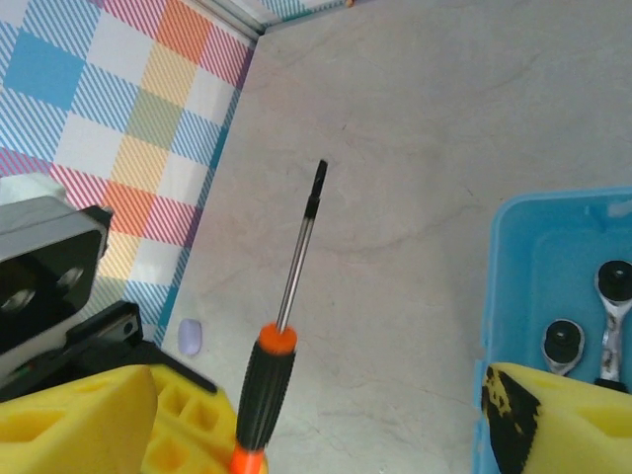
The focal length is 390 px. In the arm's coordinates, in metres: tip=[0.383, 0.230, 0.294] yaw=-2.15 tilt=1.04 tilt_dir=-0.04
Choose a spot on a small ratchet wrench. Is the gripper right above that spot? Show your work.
Small ratchet wrench: pixel (613, 278)
Spot straight below the gripper: (569, 384)
Offset right in the image ≈ 0.047 m
Offset up in the image ≈ 0.068 m
Image right, in the arm's axes = (cos(yaw), sin(yaw)) = (cos(-2.15), sin(-2.15)) = (-0.547, -0.837)
Image up, in the arm's axes = (-sin(yaw), cos(yaw)) = (0.837, -0.547)
Move = offset right × image right + offset up × image up = 0.047 × (-0.547, -0.837) + 0.068 × (0.837, -0.547) = (0.031, -0.077) m
Goal = tip + move = (0.383, 0.230) + (0.031, -0.077) = (0.414, 0.153) m
Distance to move = √(0.031² + (-0.077)²) = 0.083 m
Lined up (within 0.02 m)? 0.083 ≥ 0.02, so no
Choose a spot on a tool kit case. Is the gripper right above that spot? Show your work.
Tool kit case: pixel (551, 241)
Spot straight below the gripper: (569, 384)
Offset right in the image ≈ 0.013 m (measured in the arm's xy plane; from this camera angle, the point appears left of the landing spot)
Offset up in the image ≈ 0.109 m
Image right, in the arm's axes = (cos(yaw), sin(yaw)) = (cos(-2.15), sin(-2.15)) = (-0.547, -0.837)
Image up, in the arm's axes = (-sin(yaw), cos(yaw)) = (0.837, -0.547)
Move = offset right × image right + offset up × image up = 0.013 × (-0.547, -0.837) + 0.109 × (0.837, -0.547) = (0.084, -0.071) m
Goal = tip + move = (0.383, 0.230) + (0.084, -0.071) = (0.467, 0.159) m
Distance to move = √(0.084² + (-0.071)²) = 0.110 m
Lined up (within 0.02 m)? 0.110 ≥ 0.02, so no
